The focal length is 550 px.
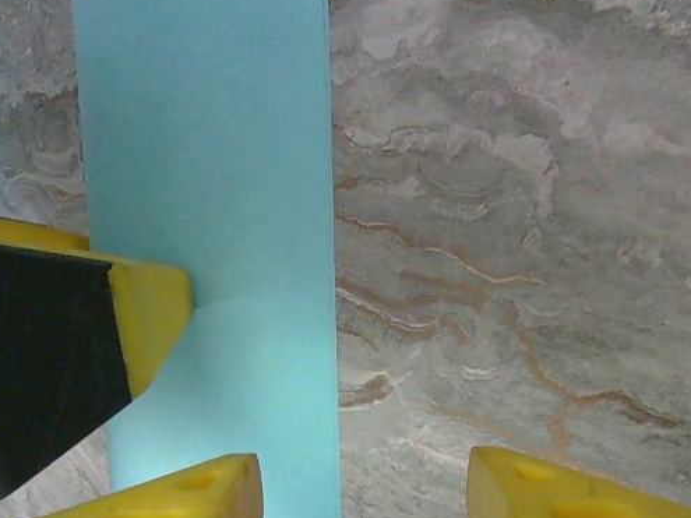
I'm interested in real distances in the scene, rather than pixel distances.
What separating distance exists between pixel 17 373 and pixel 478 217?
106 mm

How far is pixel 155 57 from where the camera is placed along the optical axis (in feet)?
0.60

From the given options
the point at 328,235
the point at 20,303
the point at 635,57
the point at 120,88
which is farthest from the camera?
the point at 120,88

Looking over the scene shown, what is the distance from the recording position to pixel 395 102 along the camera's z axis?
0.419 ft

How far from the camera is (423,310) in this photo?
0.13 metres

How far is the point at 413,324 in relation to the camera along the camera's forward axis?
0.13m

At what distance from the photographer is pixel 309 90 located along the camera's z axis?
0.466 feet

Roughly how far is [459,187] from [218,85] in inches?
3.24

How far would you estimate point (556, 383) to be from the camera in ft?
0.36

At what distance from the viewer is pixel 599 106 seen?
100 millimetres

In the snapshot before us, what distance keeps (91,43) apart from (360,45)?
0.422 ft

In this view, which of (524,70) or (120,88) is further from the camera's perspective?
(120,88)

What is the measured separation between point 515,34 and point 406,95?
27 mm

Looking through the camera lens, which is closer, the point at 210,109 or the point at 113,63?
the point at 210,109

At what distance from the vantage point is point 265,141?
0.15 metres

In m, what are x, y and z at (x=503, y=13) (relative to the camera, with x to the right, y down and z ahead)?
(0.032, -0.050, 0.110)

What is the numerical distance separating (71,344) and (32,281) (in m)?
0.02

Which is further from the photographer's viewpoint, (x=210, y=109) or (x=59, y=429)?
(x=210, y=109)

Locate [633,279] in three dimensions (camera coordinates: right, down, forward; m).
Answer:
(0.053, 0.004, 0.099)

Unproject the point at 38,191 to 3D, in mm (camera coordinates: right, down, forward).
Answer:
(-140, -30, 250)

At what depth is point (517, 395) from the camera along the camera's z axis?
4.54 inches

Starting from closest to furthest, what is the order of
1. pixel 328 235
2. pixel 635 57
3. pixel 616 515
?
pixel 616 515 < pixel 635 57 < pixel 328 235
